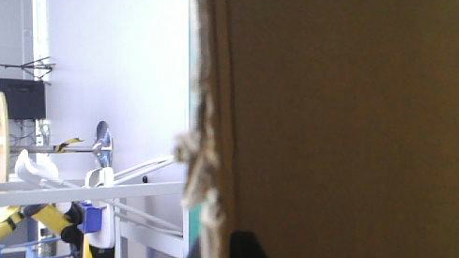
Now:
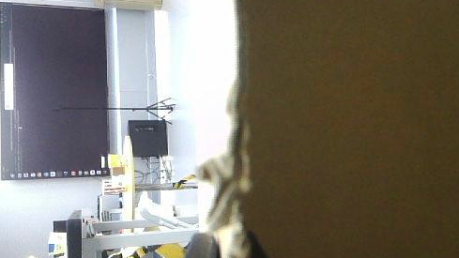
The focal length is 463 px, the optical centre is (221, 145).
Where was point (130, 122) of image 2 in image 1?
[1, 80]
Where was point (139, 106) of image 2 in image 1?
[12, 63]
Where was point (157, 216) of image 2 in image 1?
[39, 175]
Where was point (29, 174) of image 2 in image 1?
out of view
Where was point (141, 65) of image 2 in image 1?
[15, 17]
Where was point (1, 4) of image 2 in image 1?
out of view
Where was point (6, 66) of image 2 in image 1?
out of view
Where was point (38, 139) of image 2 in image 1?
out of view
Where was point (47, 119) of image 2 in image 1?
out of view
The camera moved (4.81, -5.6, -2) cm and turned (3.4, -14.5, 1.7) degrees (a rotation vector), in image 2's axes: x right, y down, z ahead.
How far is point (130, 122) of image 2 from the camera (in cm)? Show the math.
Match in image 1: (1, 80)
Lens distortion: small
Without the rotation = (1, 80) rotated by (-3.4, 14.5, -1.7) degrees = (131, 116)
Parallax in y = 116 - 122 = -6 px, too small to triangulate
Estimated depth ~ 573.5 cm
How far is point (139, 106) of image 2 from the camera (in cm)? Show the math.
Match in image 1: (12, 63)
Lens distortion: small
Without the rotation = (12, 63) rotated by (-3.4, 14.5, -1.7) degrees = (140, 100)
Parallax in y = 100 - 106 = -6 px, too small to triangulate
Estimated depth ~ 587.1 cm
